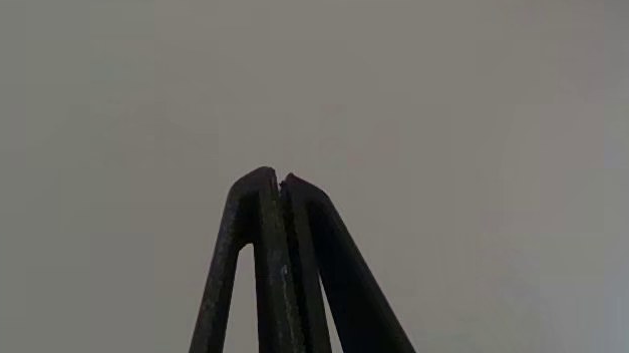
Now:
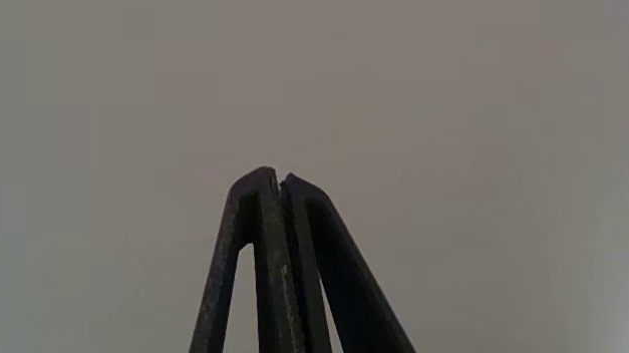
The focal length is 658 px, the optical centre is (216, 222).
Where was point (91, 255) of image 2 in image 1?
out of view
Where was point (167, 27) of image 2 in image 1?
out of view
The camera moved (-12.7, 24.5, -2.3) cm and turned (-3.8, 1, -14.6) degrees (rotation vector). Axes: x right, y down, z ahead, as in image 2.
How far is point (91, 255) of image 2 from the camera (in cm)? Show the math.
Match in image 1: out of view, so can't triangulate
Depth by eye ≈ 62.6 cm
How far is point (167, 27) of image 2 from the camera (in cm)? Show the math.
Match in image 1: out of view, so can't triangulate
Depth by eye ≈ 47.1 cm
